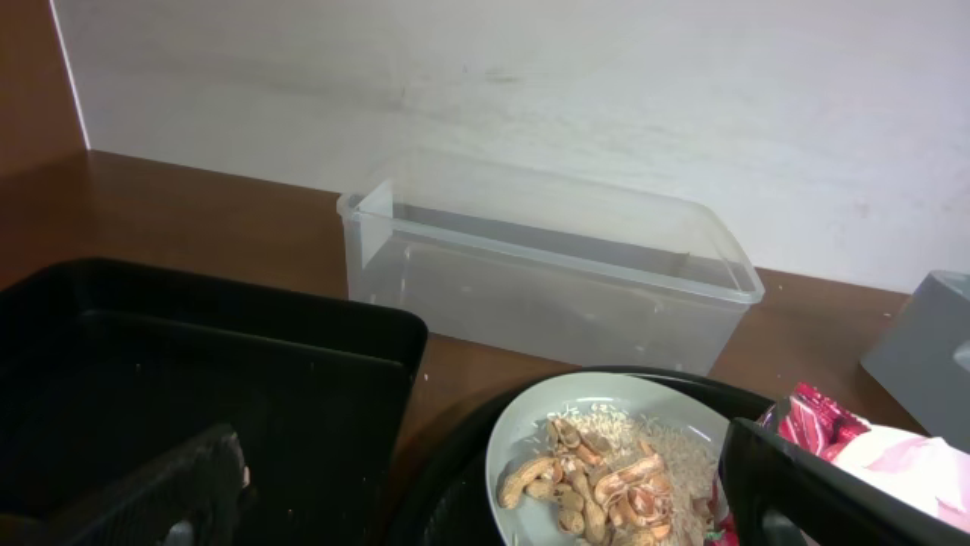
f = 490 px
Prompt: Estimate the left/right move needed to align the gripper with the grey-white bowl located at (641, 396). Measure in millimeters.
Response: 113 millimetres right

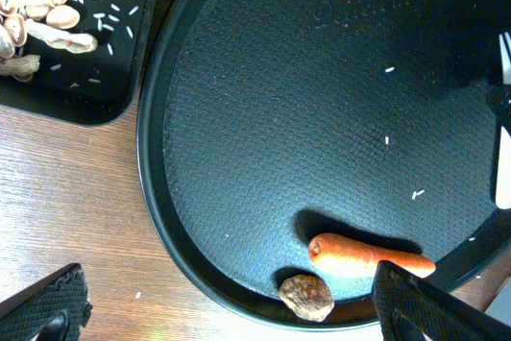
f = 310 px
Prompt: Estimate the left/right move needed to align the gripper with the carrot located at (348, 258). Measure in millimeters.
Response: 99 millimetres right

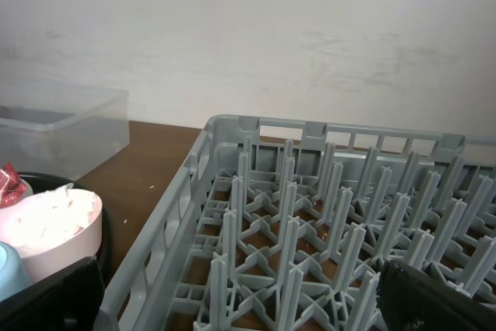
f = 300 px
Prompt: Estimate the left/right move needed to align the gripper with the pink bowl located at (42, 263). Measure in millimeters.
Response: 167 millimetres left

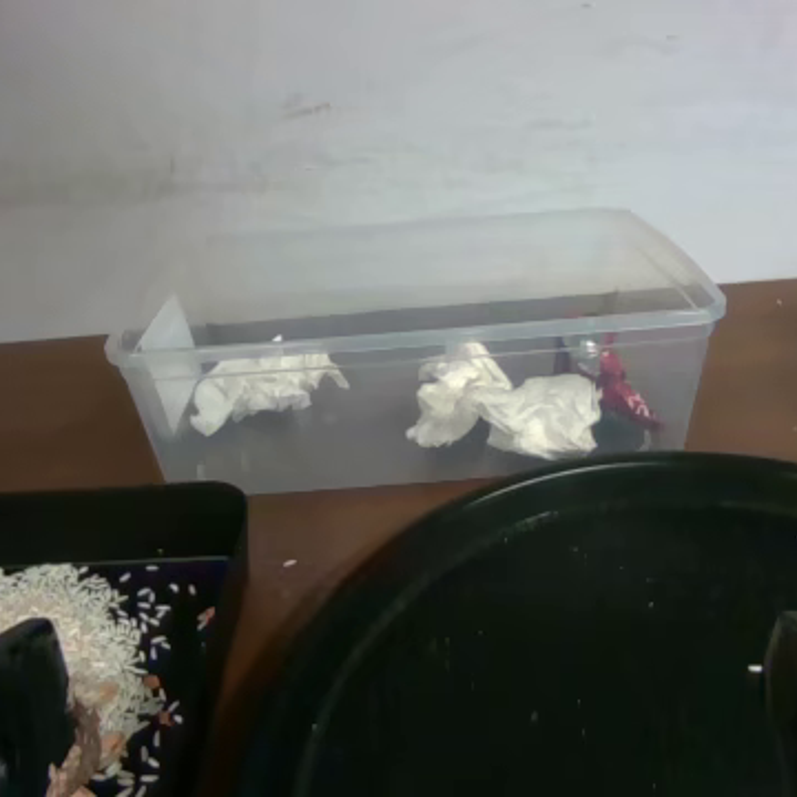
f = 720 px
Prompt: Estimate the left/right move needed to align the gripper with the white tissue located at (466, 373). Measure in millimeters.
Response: 23 millimetres right

